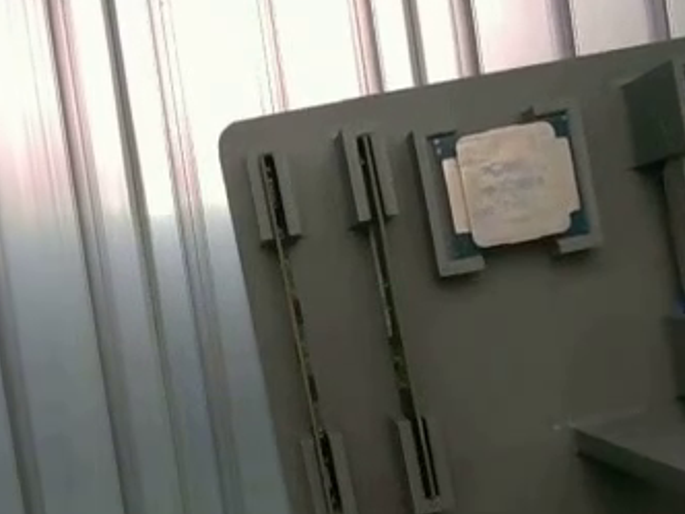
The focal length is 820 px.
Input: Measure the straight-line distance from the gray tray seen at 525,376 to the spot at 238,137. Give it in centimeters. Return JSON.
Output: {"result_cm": 14.7}
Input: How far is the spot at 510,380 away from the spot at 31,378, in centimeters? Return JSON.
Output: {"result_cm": 18.9}
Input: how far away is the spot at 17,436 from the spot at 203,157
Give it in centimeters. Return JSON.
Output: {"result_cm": 13.3}
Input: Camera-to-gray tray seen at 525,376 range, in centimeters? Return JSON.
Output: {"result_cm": 32.5}
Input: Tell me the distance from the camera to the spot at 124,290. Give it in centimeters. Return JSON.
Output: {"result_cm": 31.7}
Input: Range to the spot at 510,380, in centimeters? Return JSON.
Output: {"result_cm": 32.4}
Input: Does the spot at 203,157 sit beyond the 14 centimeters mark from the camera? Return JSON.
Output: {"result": true}
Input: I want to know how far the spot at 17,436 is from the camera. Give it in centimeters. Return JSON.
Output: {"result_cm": 30.8}
